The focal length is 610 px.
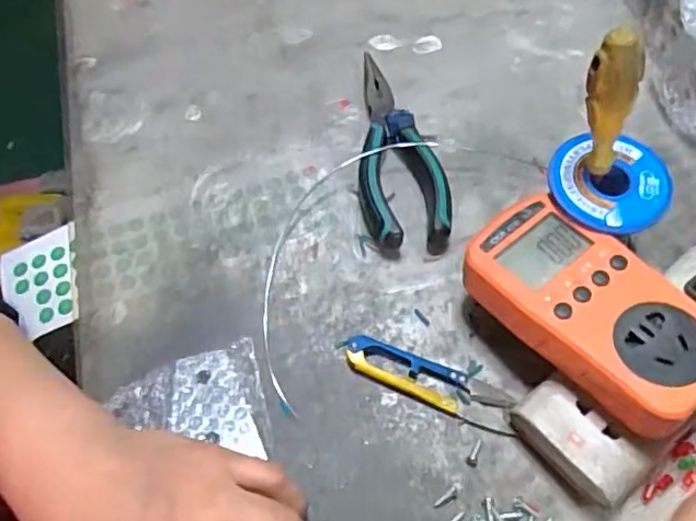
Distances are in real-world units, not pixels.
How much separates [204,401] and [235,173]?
0.156 m

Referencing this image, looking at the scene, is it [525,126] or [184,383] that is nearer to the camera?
[184,383]

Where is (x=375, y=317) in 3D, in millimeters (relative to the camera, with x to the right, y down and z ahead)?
(16, 34, 359)

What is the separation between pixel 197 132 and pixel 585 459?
31.3cm

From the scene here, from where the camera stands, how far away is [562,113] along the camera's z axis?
1.392ft

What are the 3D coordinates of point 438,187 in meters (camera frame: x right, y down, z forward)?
(0.055, -0.044, 0.373)

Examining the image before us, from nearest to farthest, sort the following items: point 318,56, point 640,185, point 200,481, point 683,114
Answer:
point 200,481
point 640,185
point 683,114
point 318,56

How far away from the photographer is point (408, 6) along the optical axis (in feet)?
1.548

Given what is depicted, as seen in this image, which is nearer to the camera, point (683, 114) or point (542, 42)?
point (683, 114)

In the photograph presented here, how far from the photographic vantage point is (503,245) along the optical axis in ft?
1.052

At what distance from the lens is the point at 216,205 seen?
15.61 inches

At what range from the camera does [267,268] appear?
0.376 meters

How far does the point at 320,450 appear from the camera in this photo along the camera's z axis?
0.324 meters

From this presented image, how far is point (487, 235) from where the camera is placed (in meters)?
0.324

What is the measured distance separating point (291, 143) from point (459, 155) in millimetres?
114

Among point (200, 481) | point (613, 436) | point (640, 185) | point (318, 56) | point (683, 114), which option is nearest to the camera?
point (200, 481)

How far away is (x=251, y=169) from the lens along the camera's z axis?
16.02 inches

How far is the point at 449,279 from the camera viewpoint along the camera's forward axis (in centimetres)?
37.1

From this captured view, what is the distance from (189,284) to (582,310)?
0.223 metres

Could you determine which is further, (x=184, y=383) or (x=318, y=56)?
(x=318, y=56)

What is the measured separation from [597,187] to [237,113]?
0.799 feet

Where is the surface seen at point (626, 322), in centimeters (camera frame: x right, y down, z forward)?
(13.2, 2.9, 29.1)

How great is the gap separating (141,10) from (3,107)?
4.438 ft
